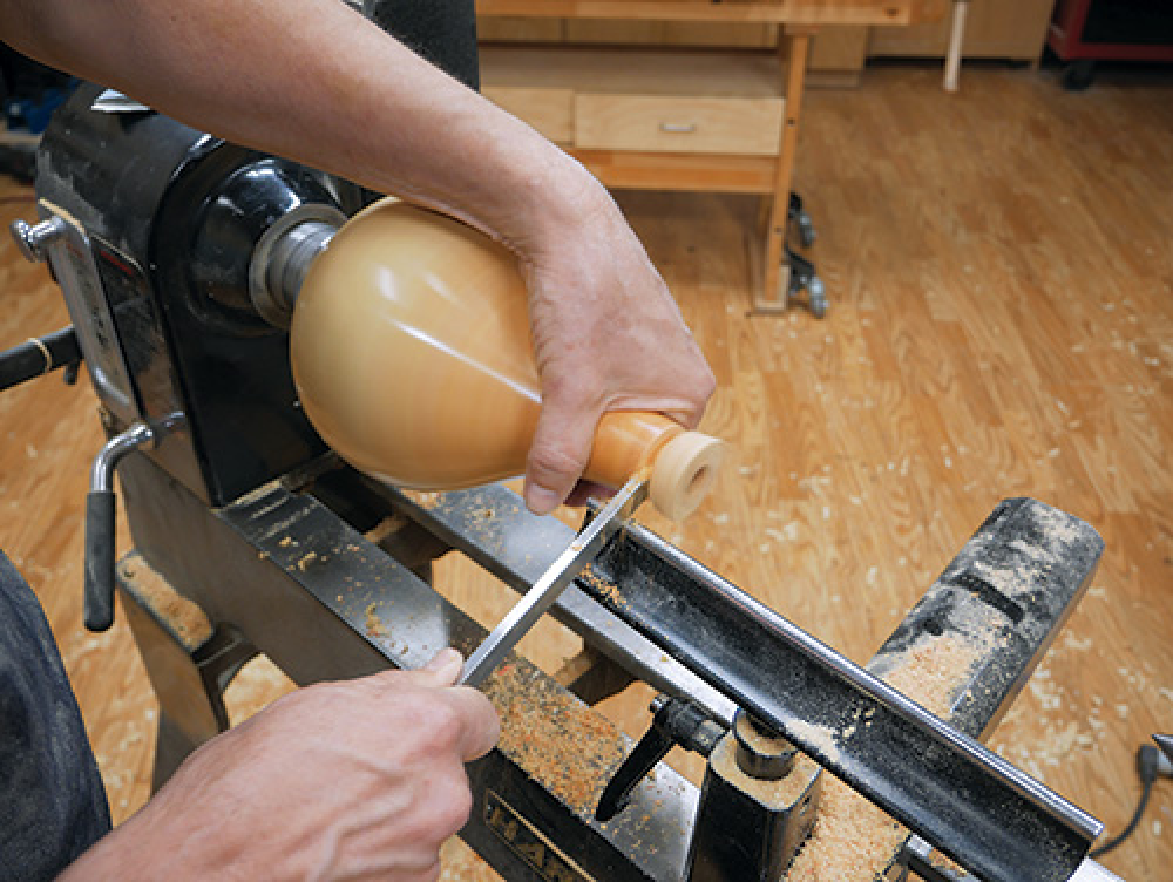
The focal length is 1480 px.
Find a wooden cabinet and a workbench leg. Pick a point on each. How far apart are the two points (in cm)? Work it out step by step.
Wooden cabinet: at (641, 97), depth: about 299.5 cm
Workbench leg: at (782, 177), depth: about 302.5 cm
Offset in the image plane: about 32.9 cm
Depth offset = 302.5 - 299.5 = 3.0 cm
Distance = sqrt(offset in the image plane^2 + depth offset^2) = sqrt(32.9^2 + 3.0^2) = 33.0 cm
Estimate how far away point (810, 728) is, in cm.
140.4
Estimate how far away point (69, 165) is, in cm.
166.5
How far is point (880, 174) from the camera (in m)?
3.720
